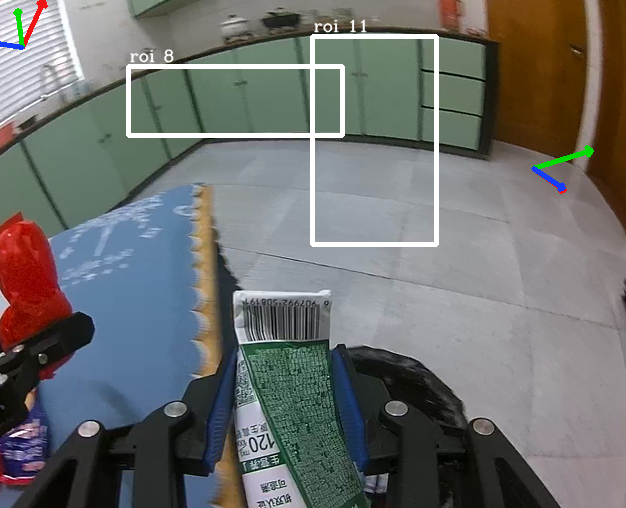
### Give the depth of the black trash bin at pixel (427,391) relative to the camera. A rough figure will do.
0.38 m

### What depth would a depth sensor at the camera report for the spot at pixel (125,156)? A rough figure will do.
1.54 m

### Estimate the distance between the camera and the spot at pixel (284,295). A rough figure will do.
0.10 m

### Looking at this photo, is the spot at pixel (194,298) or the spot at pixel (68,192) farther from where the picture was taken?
the spot at pixel (68,192)

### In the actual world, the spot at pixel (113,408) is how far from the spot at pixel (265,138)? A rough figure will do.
2.16 m

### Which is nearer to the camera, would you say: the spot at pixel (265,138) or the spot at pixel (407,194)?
the spot at pixel (407,194)

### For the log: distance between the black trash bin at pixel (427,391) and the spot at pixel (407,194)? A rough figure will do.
1.12 m

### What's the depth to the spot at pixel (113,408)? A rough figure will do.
0.19 m

